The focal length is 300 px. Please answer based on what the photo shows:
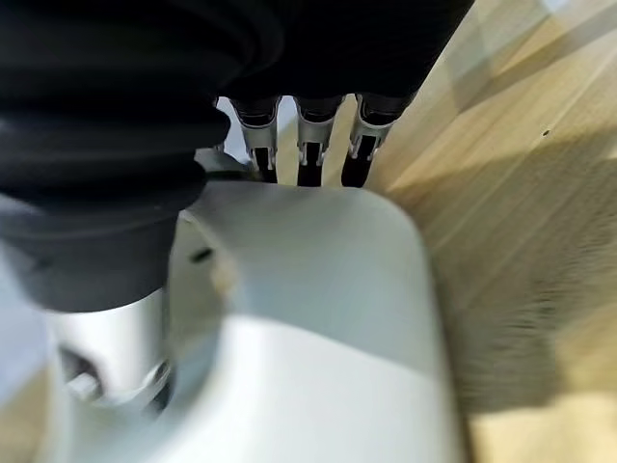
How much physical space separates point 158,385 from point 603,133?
7.98 inches

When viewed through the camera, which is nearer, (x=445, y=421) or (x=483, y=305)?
(x=445, y=421)

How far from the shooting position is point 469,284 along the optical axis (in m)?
0.136

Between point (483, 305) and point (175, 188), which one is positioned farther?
point (483, 305)

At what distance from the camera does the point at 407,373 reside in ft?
0.294

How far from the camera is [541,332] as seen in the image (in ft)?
0.345

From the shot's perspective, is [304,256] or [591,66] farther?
[591,66]

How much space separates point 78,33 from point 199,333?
0.152m

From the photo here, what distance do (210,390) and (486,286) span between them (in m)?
0.116

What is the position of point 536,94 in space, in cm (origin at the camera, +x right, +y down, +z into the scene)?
(14.2, -8.9, 17.7)

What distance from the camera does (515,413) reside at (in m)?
0.096

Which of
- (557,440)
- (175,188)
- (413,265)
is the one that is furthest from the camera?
(413,265)

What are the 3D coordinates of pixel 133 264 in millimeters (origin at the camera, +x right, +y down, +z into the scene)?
(-33, 4, 63)

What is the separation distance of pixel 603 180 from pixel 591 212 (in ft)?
0.055

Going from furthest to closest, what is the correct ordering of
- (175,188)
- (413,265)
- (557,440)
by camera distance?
1. (413,265)
2. (557,440)
3. (175,188)

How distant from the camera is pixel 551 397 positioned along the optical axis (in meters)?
0.092

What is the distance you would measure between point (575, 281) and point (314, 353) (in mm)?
97

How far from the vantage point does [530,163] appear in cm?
15.2

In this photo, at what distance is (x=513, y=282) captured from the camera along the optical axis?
123mm

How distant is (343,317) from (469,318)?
6.7cm

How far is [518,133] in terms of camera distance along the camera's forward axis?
17.0 centimetres

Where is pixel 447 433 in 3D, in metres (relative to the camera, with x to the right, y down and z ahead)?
(0.044, 0.053, 0.087)

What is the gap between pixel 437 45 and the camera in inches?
2.82
